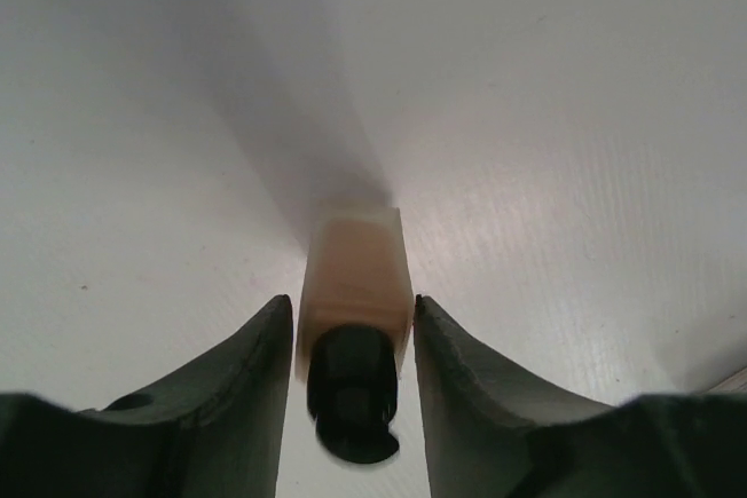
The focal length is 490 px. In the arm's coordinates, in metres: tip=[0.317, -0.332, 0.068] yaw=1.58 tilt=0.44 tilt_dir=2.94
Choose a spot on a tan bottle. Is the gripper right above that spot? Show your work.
Tan bottle: pixel (356, 294)
Where the gripper would land: (352, 304)
Offset right in the picture: about 0.000 m
Offset up in the picture: about 0.009 m
Picture right, in the arm's axes = (cos(yaw), sin(yaw)) = (cos(1.58), sin(1.58)) = (-0.009, 1.000)
Picture up, in the arm's axes = (-sin(yaw), cos(yaw)) = (-1.000, -0.009)
Move = offset right * picture right + offset up * picture up = 0.000 * (-0.009, 1.000) + 0.009 * (-1.000, -0.009) = (-0.009, 0.000) m
Target = tip + move = (0.317, -0.332) + (-0.009, 0.000) = (0.308, -0.332) m
Distance to move = sqrt((-0.009)^2 + 0.000^2) = 0.009 m
Lined up (within 0.02 m)? 0.009 < 0.02, so yes
